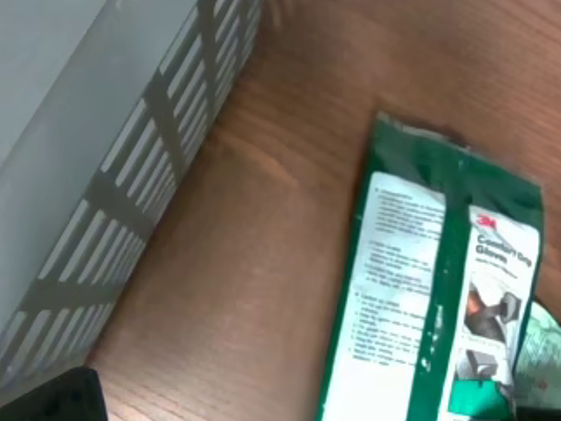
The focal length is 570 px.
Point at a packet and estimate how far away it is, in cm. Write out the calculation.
Location: (448, 214)
Endpoints: (337, 313), (518, 349)
Span in the image = √((518 - 337)² + (349 - 313)²) = 185 px
Real span ≈ 11.8 cm
Depth = focal length × real span / span in the image = 570 × 11.8 / 185 = 36.4 cm
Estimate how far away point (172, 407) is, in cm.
35.4
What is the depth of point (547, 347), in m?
0.387
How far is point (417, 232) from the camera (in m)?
0.368
